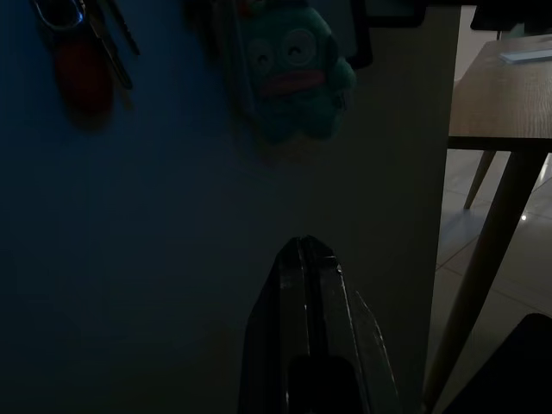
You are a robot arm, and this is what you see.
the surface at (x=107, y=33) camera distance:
7.6 in.
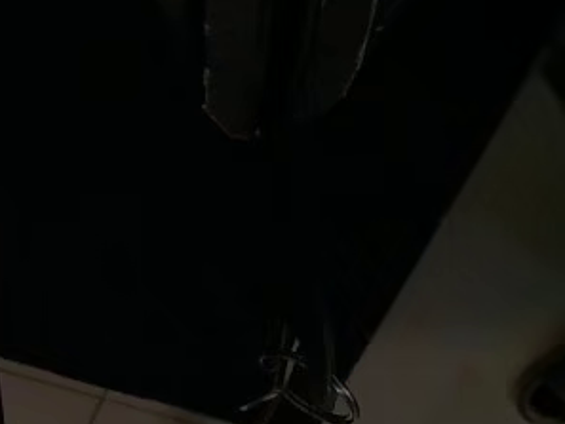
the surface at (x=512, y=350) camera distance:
38.2 in.
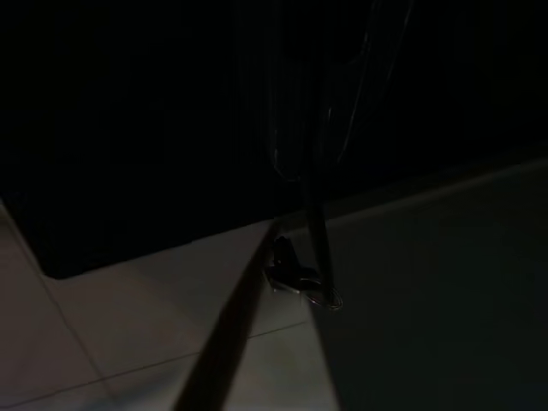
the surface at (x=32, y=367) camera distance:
34.0 in.
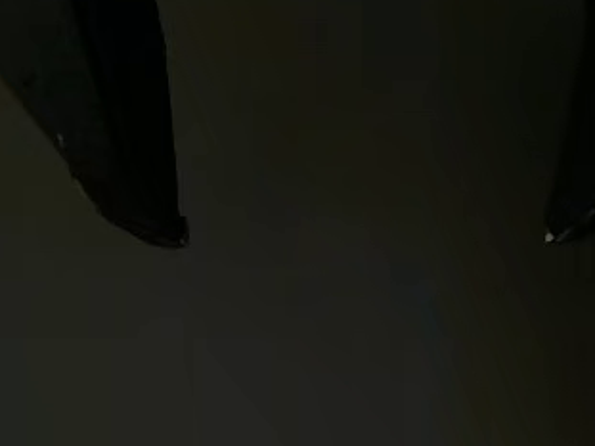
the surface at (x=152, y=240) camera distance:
3.9 in.
